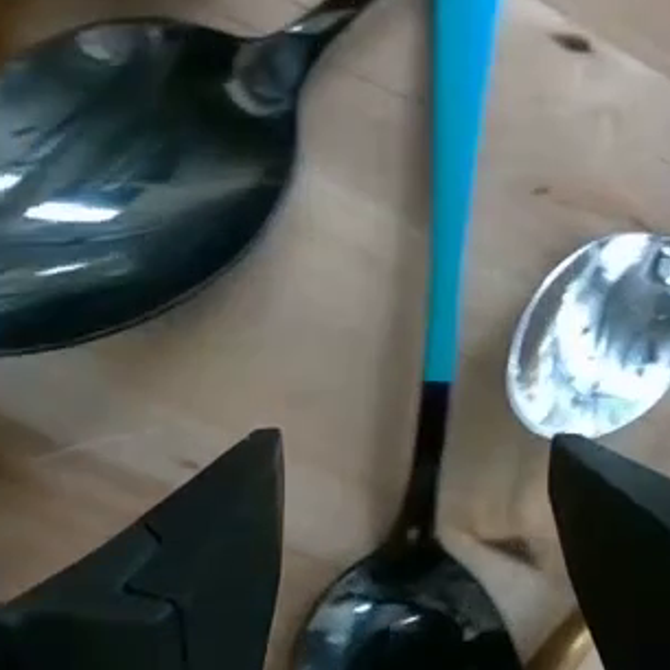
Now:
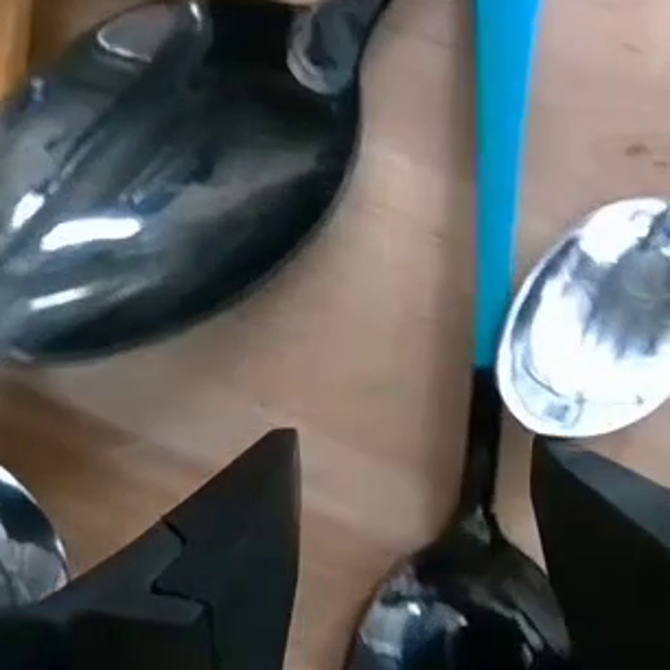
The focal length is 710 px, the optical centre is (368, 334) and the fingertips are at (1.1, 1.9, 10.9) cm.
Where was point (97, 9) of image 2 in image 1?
[53, 24]
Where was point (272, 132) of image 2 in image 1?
[222, 146]
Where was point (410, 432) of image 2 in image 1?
[350, 445]
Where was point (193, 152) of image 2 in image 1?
[158, 153]
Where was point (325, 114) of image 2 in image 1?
[269, 136]
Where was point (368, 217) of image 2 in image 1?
[302, 239]
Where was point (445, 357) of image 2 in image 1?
[383, 373]
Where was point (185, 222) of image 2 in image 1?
[149, 216]
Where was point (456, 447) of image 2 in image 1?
[400, 459]
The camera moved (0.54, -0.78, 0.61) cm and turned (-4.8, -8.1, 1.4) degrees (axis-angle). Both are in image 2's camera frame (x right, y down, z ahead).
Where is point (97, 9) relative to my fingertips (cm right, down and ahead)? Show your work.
Same point in image 1: (53, 24)
Lens distortion: small
Corrected for the turn = (53, 24) rotated by (4.8, 8.1, -1.4) degrees = (149, -25)
Shift in x = 149 - 97 = 52 px
Pixels from centre = 149 - 368 = -219 px
Depth = (focal length * move right - pixels from centre * move ahead) / shift = (710 * 0.54 - (-219) * 0.61) / 52 = (383.4 - (-133.59)) / 52 = 516.99 / 52 = 9.9 cm
Right of the camera = (x - centre x) * depth / focal length = (97 - 368) * 9.9 / 710 = -3.8 cm
Down from the camera = (y - centre y) * depth / focal length = (9 - 334) * 9.9 / 710 = -4.5 cm
From the fingertips = (right, down, depth) - fingertips = (-3.8, -4.5, 9.9) - (1.1, 1.9, 10.9) = (-4.9, -6.4, -1.0) cm
Would the fingertips close on that exact spot? no
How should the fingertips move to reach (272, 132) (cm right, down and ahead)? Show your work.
Same point in image 1: (222, 146)
Lens distortion: small
Corrected for the turn = (222, 146) rotated by (4.8, 8.1, -1.4) degrees = (317, 88)
Shift in x = 317 - 272 = 45 px
Pixels from centre = 317 - 368 = -51 px
Depth = (focal length * move right - pixels from centre * move ahead) / shift = (710 * 0.54 - (-51) * 0.61) / 45 = (383.4 - (-31.11)) / 45 = 414.51 / 45 = 9.2 cm
Right of the camera = (x - centre x) * depth / focal length = (272 - 368) * 9.2 / 710 = -1.2 cm
Down from the camera = (y - centre y) * depth / focal length = (132 - 334) * 9.2 / 710 = -2.6 cm
From the fingertips = (right, down, depth) - fingertips = (-1.2, -2.6, 9.2) - (1.1, 1.9, 10.9) = (-2.3, -4.5, -1.7) cm
Would the fingertips close on that exact spot? no
